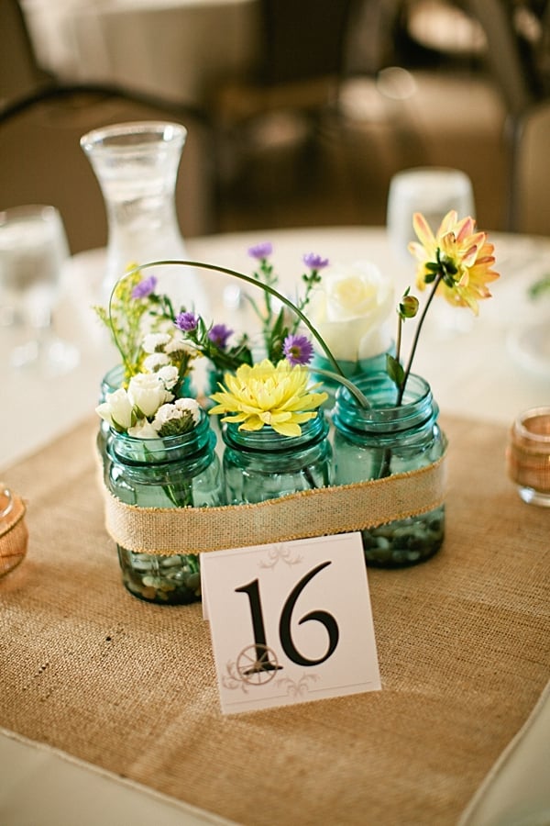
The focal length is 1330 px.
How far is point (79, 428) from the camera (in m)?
1.24
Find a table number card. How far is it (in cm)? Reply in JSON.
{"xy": [291, 621], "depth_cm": 88.3}
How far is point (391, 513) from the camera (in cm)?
94.6
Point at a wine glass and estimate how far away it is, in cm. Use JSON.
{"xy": [434, 208], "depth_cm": 134.8}
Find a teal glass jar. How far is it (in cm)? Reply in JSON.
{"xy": [388, 457], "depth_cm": 94.8}
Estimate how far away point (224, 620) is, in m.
0.88
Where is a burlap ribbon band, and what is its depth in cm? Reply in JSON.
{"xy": [275, 514], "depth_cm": 93.1}
